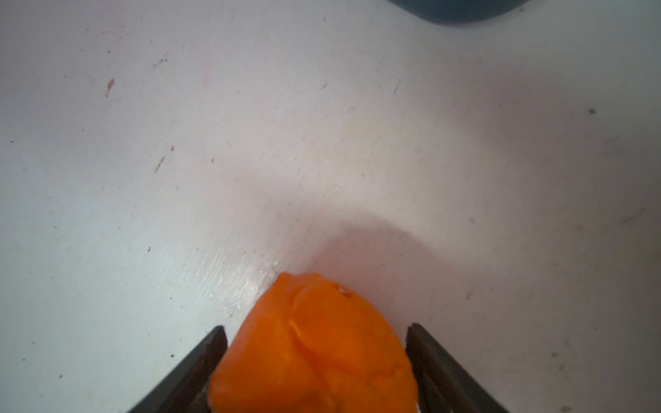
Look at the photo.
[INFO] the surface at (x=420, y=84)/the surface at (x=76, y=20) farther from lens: The surface at (x=76, y=20).
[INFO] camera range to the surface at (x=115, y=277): 132 mm.
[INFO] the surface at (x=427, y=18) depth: 104 mm.
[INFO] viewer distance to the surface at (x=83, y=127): 137 mm.
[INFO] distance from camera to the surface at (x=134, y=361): 129 mm.
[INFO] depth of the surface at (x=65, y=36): 141 mm.
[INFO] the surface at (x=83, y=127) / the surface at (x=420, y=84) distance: 189 mm.
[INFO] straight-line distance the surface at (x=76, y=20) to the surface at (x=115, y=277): 147 mm.
